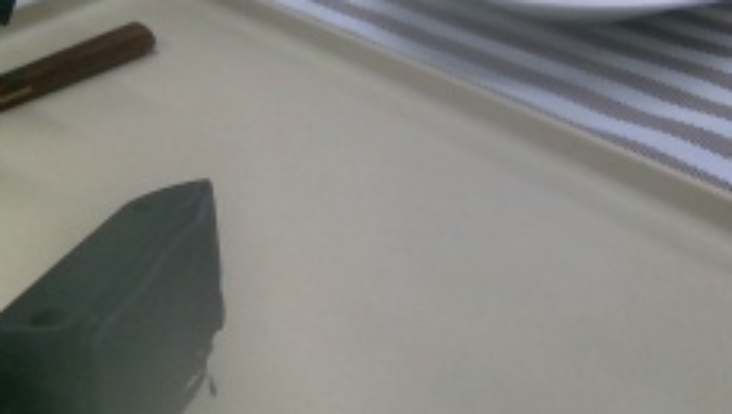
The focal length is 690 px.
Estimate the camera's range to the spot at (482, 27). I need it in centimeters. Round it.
approximately 32 centimeters

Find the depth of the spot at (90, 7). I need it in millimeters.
approximately 369 millimeters

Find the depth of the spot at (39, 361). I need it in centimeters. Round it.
approximately 7 centimeters

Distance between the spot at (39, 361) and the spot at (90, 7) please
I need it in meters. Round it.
approximately 0.34 meters

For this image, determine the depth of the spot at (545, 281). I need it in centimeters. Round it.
approximately 19 centimeters

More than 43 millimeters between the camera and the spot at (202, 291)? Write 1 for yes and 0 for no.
1

